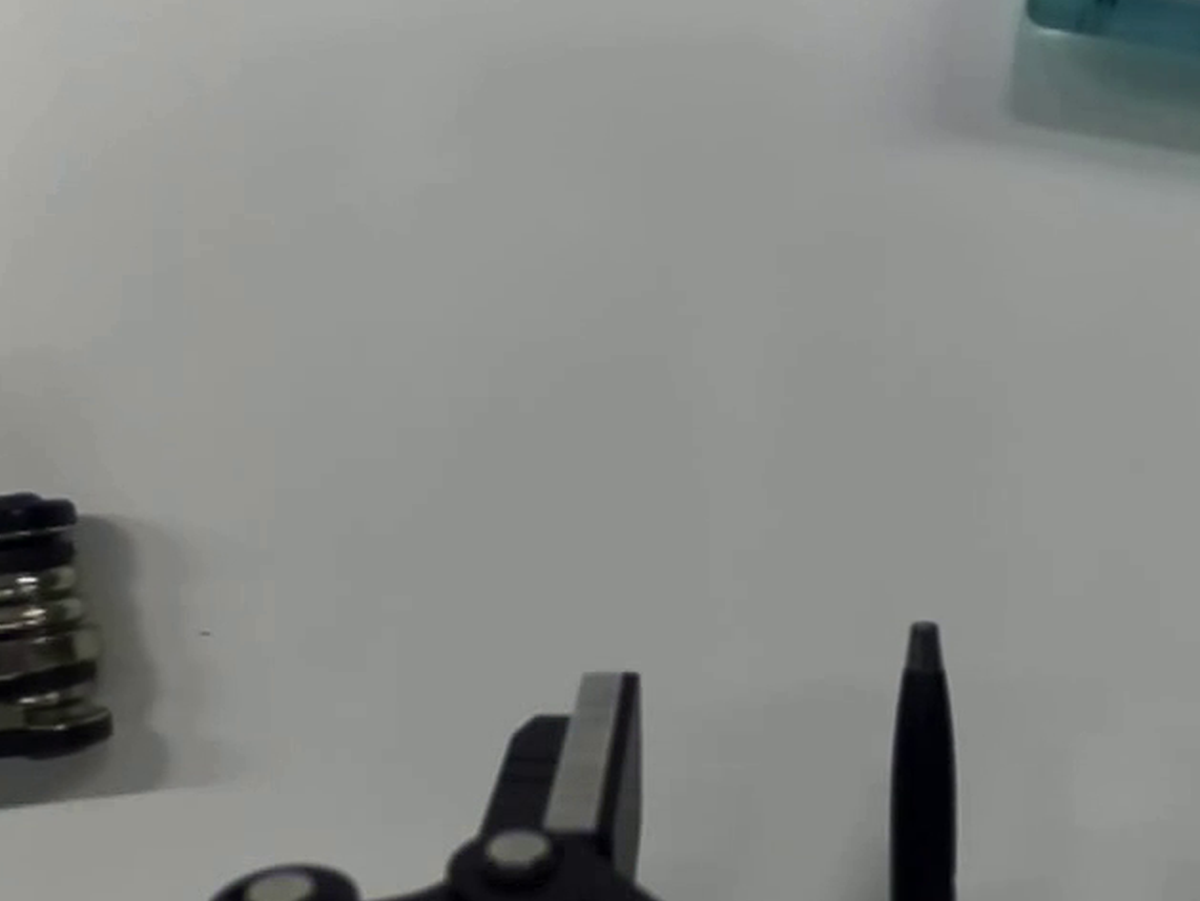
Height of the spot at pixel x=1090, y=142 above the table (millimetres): 0
